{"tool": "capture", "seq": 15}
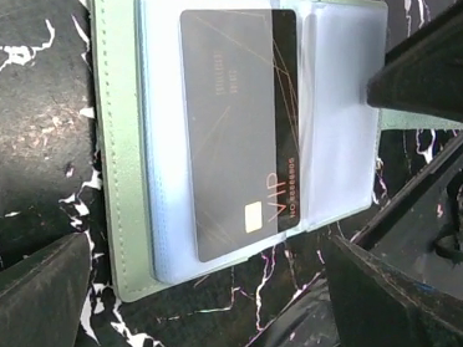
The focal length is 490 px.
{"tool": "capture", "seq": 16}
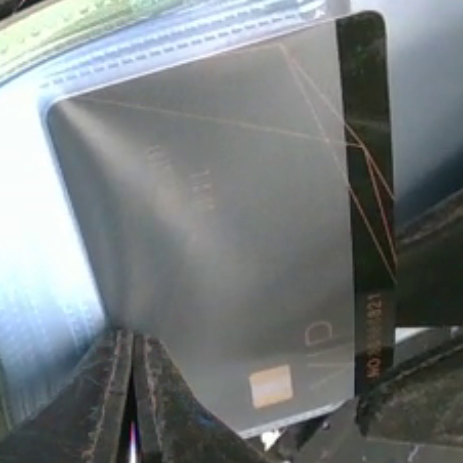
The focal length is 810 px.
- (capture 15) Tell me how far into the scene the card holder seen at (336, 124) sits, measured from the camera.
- I'd say 0.216 m.
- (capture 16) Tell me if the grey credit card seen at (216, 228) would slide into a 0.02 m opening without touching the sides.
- no
